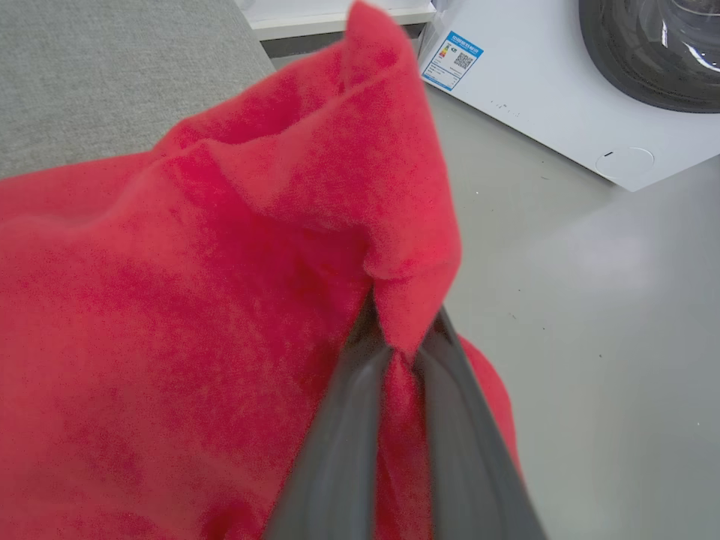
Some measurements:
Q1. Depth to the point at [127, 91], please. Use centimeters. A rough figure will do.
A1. From where the picture was taken, the point at [127, 91] is about 17 centimeters away.

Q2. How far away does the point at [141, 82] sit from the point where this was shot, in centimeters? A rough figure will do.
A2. In camera coordinates, the point at [141, 82] has a depth of 17 centimeters.

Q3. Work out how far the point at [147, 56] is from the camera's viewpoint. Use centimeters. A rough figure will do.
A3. The point at [147, 56] sits 18 centimeters from the camera.

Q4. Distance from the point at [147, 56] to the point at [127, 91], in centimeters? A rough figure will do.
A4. The point at [147, 56] lies at a distance from the point at [127, 91] of about 2 centimeters.

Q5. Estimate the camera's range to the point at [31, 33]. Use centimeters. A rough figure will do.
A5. The point at [31, 33] appears at a camera distance of 16 centimeters.

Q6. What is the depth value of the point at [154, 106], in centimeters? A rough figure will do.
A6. The estimated depth of the point at [154, 106] from the camera is 17 centimeters.

